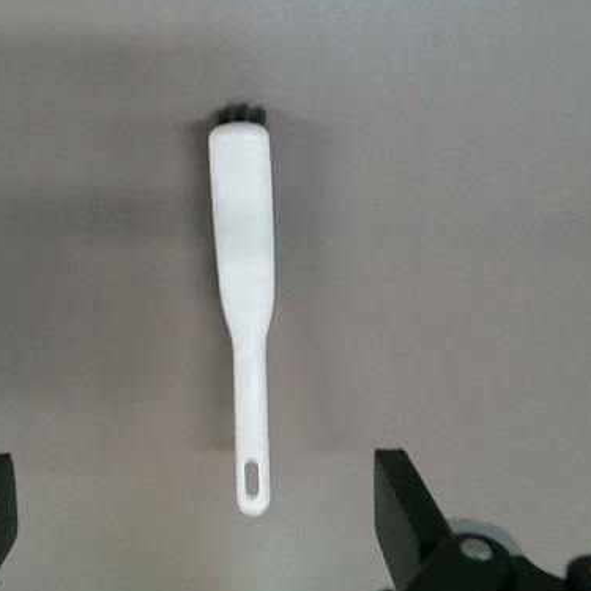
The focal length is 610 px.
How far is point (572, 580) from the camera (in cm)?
9.7
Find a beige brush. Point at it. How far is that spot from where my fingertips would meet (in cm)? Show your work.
Where the fingertips would meet: at (195, 461), depth ≈ 16.4 cm
Beige brush: at (243, 254), depth ≈ 40.3 cm
Forward = object depth − fingertip depth = 40.3 − 16.4 = 23.9 cm
Right of the fingertips ≈ 1.6 cm
Down from the fingertips ≈ -4.9 cm
Total distance = √(forward² + right² + down²) = √(23.9² + 1.6² + (-4.9)²) = 24.4 cm
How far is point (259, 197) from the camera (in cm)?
38.9
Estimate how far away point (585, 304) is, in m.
0.466
